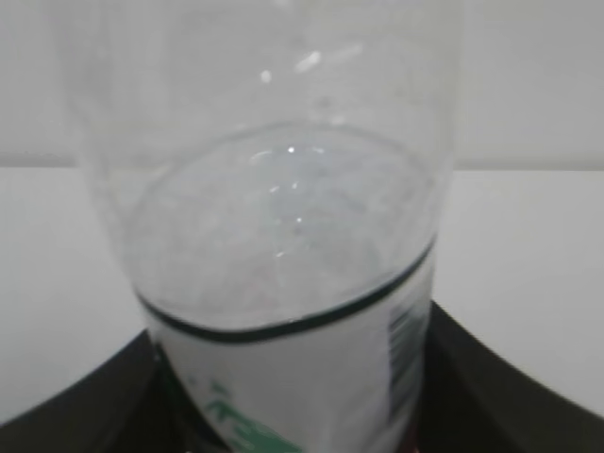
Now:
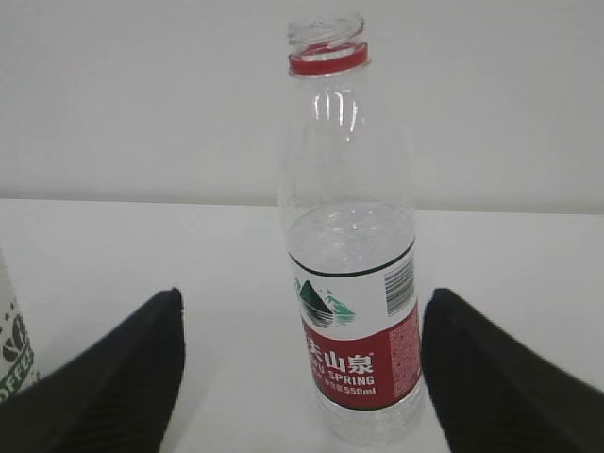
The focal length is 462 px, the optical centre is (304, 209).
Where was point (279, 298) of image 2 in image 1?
[142, 285]
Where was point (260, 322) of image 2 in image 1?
[115, 317]
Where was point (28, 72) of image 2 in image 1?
out of view
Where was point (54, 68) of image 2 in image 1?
out of view
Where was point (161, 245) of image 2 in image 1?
out of view
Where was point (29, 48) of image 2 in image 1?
out of view
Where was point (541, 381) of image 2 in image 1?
on the gripper
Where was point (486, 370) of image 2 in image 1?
on the gripper
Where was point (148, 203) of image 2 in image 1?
out of view
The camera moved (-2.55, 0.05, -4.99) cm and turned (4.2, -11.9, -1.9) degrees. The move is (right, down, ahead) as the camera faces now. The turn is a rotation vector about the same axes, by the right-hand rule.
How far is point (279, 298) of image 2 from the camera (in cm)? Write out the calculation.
Same point in image 1: (142, 285)
Lens distortion: small
Without the rotation = (142, 285) rotated by (-4.2, 11.9, 1.9) degrees = (239, 312)
Parallax in x = 239 − 279 = -40 px
Pixels from centre = 239 − 304 = -65 px
Depth = (focal length × move right − pixels from centre × move ahead) ÷ parallax = (462 × (-2.55) − (-65) × (-4.99)) ÷ (-40) = (-1178.1 − 324.35) ÷ (-40) = -1502.45 ÷ (-40) = 37.6 cm
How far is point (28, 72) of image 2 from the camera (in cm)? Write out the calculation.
Same point in image 1: out of view, so can't triangulate
Estimated depth ≈ 53.2 cm
